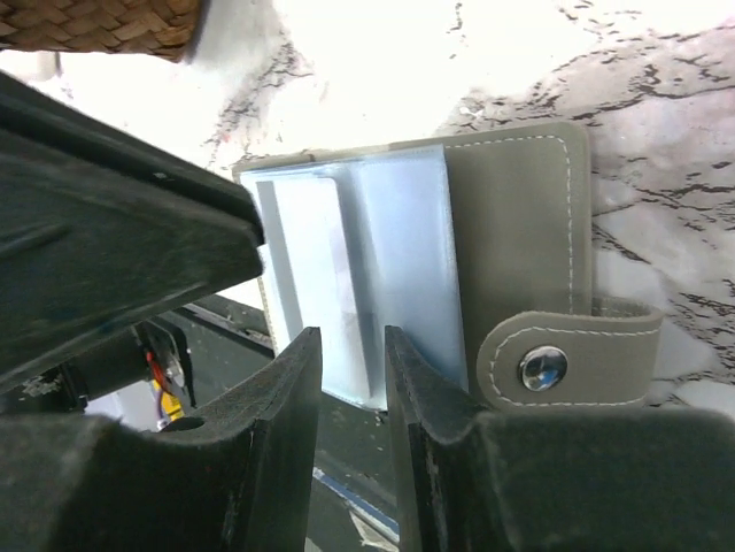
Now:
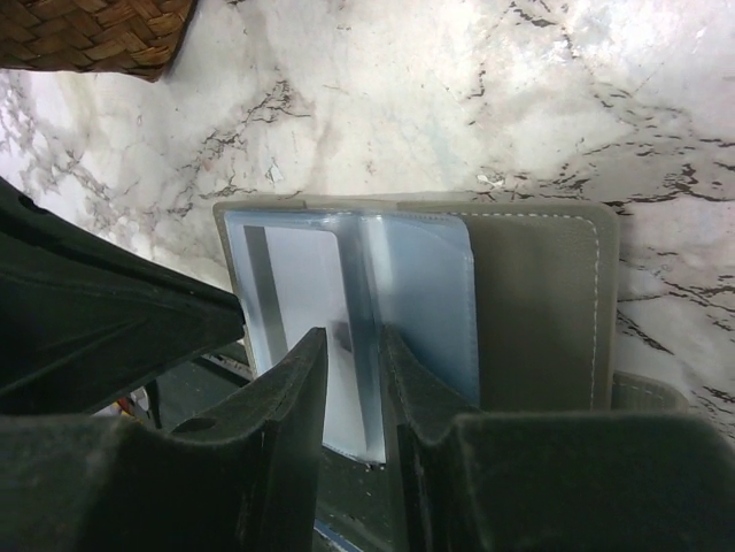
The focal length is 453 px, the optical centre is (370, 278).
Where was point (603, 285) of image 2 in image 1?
[578, 199]
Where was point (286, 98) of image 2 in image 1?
[290, 60]
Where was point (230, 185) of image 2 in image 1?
[246, 153]
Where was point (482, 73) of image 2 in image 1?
[459, 5]
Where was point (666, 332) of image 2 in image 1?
[642, 241]
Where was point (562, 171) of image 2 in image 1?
[535, 91]
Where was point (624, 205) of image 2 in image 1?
[594, 116]
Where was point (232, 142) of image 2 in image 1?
[246, 110]
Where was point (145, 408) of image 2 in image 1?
[180, 385]
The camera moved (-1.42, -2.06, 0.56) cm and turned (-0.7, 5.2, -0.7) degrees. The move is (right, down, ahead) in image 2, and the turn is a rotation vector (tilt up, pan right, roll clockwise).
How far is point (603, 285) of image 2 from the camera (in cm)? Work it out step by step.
Same point in image 1: (578, 199)
Lens distortion: small
Without the rotation = (578, 199) rotated by (0.7, -5.2, 0.7) degrees = (531, 198)
Parallax in y = 198 - 285 = -87 px
Pixels from centre = 198 - 278 = -80 px
Depth = (focal length * move down - pixels from centre * move ahead) / parallax = (453 * (-2.06) - (-80) * 0.56) / (-87) = (-933.18 - (-44.8)) / (-87) = -888.38 / (-87) = 10.2 cm
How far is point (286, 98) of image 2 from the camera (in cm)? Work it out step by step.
Same point in image 1: (290, 60)
Lens distortion: small
Without the rotation = (290, 60) rotated by (0.7, -5.2, 0.7) degrees = (249, 47)
Parallax in y = 47 - 98 = -51 px
Pixels from centre = 47 - 278 = -231 px
Depth = (focal length * move down - pixels from centre * move ahead) / parallax = (453 * (-2.06) - (-231) * 0.56) / (-51) = (-933.18 - (-129.36)) / (-51) = -803.82 / (-51) = 15.8 cm
